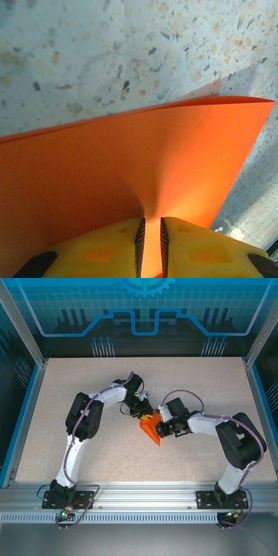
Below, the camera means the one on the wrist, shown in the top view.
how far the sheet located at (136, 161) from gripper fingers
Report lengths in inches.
1.4 in

